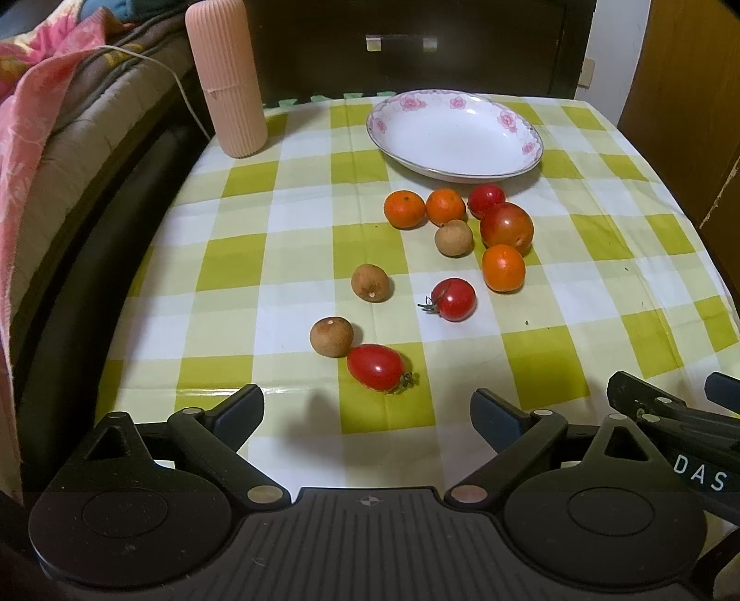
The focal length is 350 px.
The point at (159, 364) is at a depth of 8.3 inches.
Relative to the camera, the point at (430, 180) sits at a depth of 12.1 inches.
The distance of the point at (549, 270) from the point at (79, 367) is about 14.6 inches.
